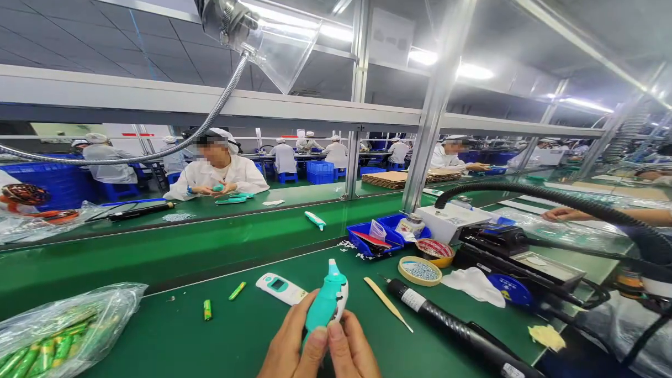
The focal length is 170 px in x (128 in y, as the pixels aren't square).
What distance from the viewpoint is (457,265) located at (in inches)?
17.40

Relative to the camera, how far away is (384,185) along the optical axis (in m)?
1.20

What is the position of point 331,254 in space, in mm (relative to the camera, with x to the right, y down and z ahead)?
(-15, 231, 462)

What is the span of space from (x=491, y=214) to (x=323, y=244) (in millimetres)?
637

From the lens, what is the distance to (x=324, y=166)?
338.6cm

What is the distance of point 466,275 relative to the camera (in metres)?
0.40

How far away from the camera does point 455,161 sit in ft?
6.61

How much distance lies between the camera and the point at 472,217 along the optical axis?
22.11 inches

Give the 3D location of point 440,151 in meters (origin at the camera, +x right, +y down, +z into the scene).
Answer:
(1.008, -0.486, 1.803)

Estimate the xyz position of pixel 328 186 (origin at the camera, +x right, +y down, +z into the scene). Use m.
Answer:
(-0.054, -0.021, 1.135)

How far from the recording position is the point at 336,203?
847mm

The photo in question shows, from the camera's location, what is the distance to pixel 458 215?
566 millimetres

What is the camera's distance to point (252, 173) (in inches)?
39.73
